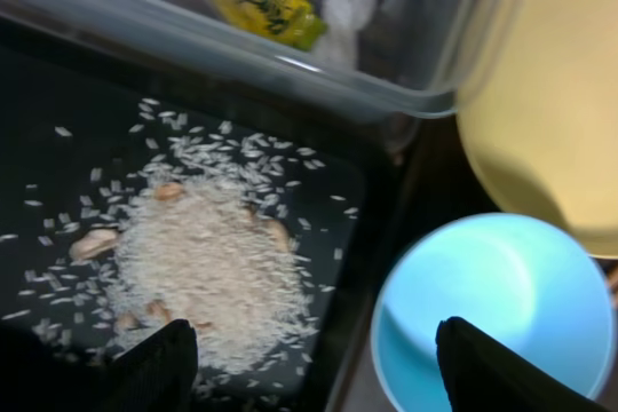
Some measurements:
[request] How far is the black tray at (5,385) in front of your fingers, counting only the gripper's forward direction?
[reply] approx. 8.1 centimeters
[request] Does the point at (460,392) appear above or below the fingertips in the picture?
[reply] below
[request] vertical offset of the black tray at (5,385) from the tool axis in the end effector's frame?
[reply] down: 12.3 centimeters
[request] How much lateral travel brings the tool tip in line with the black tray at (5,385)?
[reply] left: 18.7 centimeters
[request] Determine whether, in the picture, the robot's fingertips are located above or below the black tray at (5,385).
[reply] above
